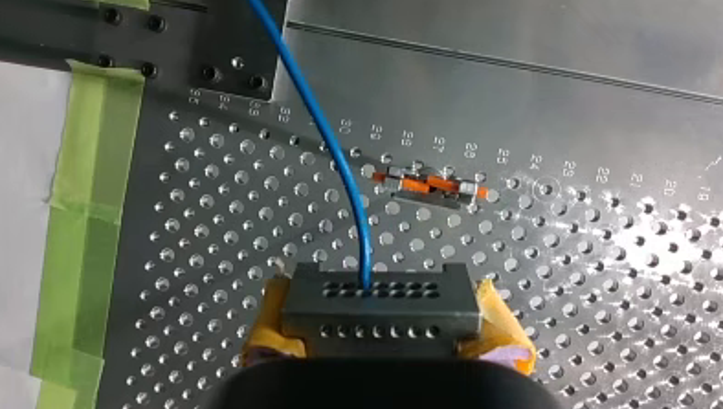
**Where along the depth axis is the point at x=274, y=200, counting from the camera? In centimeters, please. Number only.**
36

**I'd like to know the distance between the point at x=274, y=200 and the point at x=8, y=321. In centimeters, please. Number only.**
21

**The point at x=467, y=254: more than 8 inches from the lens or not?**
yep

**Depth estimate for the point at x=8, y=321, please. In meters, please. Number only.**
0.38

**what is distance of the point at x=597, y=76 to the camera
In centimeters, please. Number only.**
33

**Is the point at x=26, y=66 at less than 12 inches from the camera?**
nope

